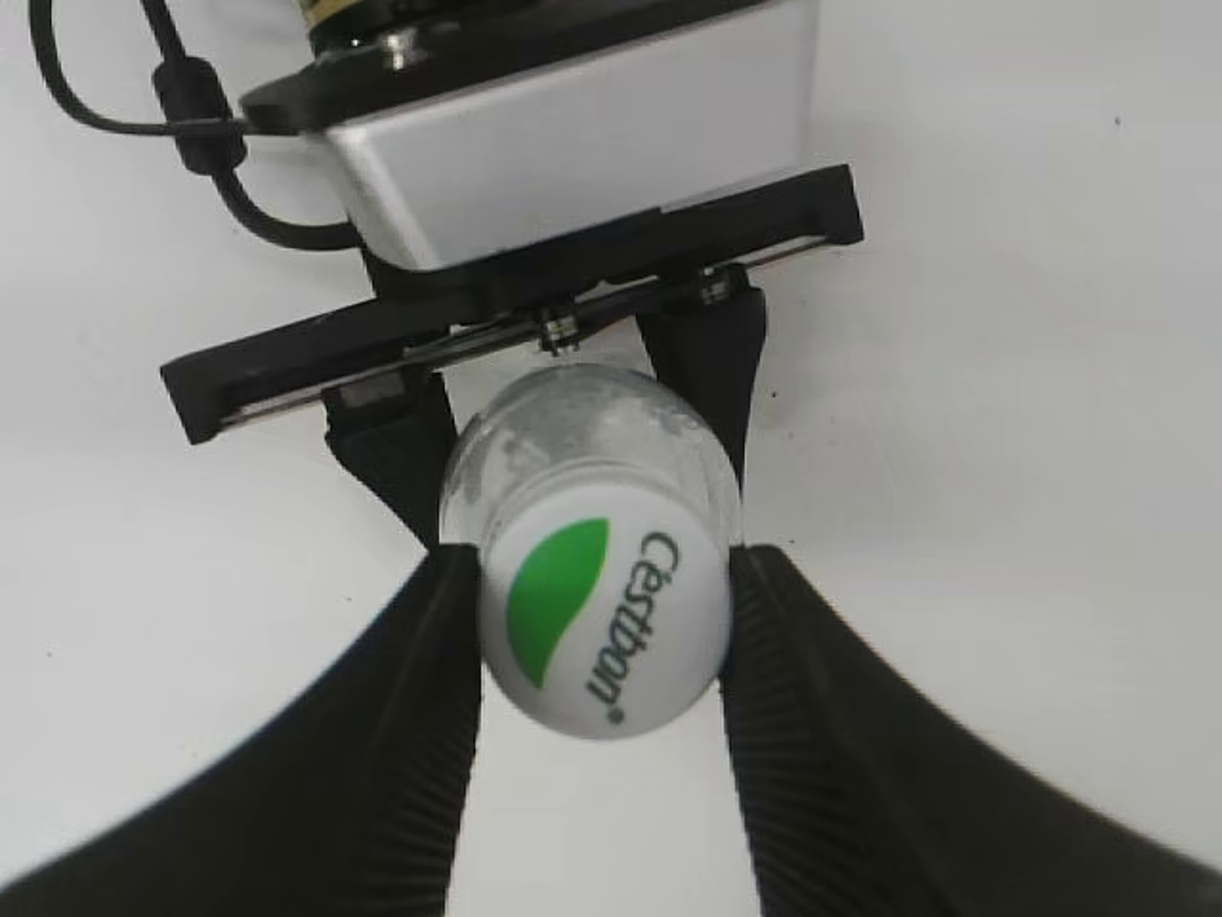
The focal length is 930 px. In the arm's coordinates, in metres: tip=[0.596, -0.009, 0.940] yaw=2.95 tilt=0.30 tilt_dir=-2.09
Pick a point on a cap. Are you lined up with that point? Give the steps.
Cap: pixel (602, 621)
Going straight down, the gripper lands at: (606, 619)
Error right in the picture ≈ -0.001 m
Error up in the picture ≈ 0.002 m
Picture right, in the arm's axes = (cos(yaw), sin(yaw)) = (cos(2.95), sin(2.95)) = (-0.982, 0.190)
Picture up, in the arm's axes = (-sin(yaw), cos(yaw)) = (-0.190, -0.982)
Move = error right * picture right + error up * picture up = -0.001 * (-0.982, 0.190) + 0.002 * (-0.190, -0.982) = (0.001, -0.002) m
New position = tip + move = (0.596, -0.009) + (0.001, -0.002) = (0.597, -0.011) m
Length of the move = sqrt(0.001^2 + (-0.002)^2) = 0.002 m
Lined up (within 0.02 m)? 0.002 < 0.02, so yes
